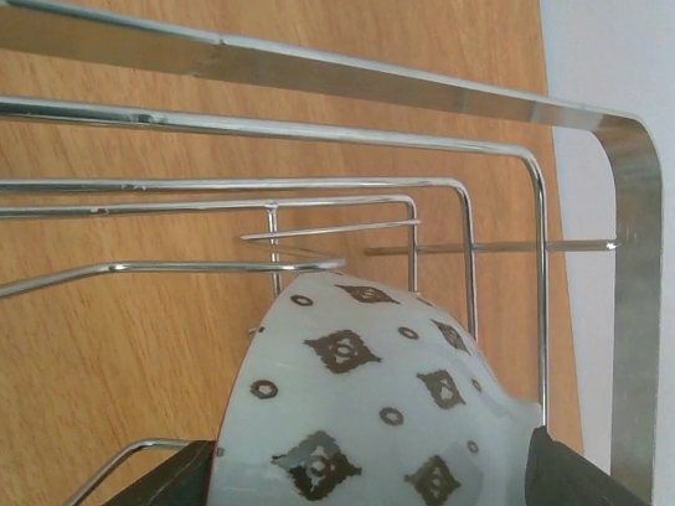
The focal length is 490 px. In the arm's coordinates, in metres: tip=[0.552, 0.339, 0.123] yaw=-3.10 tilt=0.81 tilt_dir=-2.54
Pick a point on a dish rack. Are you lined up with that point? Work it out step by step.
Dish rack: at (15, 17)
Spot straight below the gripper: (378, 466)
Offset right in the image ≈ -0.055 m
Offset up in the image ≈ 0.065 m
Image right, in the arm's axes = (cos(yaw), sin(yaw)) = (cos(-3.10), sin(-3.10)) = (-0.999, -0.042)
Image up, in the arm's axes = (-sin(yaw), cos(yaw)) = (0.042, -0.999)
Move = offset right * image right + offset up * image up = -0.055 * (-0.999, -0.042) + 0.065 * (0.042, -0.999) = (0.058, -0.063) m
New position = tip + move = (0.552, 0.339) + (0.058, -0.063) = (0.610, 0.276) m
Length of the move = sqrt(0.058^2 + (-0.063)^2) = 0.086 m
Lined up (within 0.02 m)? 0.086 >= 0.02, so no
